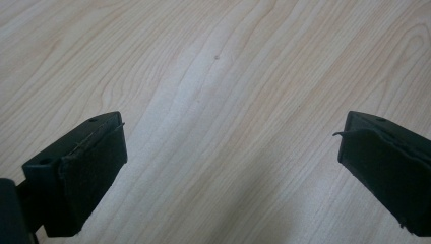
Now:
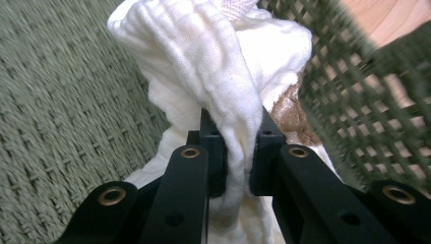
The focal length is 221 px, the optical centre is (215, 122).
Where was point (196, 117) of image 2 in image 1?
out of view
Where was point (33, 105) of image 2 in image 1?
out of view
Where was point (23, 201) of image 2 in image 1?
out of view
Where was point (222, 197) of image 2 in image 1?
out of view
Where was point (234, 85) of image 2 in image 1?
out of view
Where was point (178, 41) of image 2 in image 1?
out of view
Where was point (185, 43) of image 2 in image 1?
out of view
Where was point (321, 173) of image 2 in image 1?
on the gripper
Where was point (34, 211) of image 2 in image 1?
out of view
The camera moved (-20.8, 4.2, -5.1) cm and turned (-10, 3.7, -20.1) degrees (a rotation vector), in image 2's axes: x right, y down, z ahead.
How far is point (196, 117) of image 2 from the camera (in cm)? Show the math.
Match in image 1: out of view, so can't triangulate
Depth by eye: about 11.2 cm
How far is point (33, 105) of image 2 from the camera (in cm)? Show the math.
Match in image 1: out of view, so can't triangulate
Depth by eye: about 15.0 cm
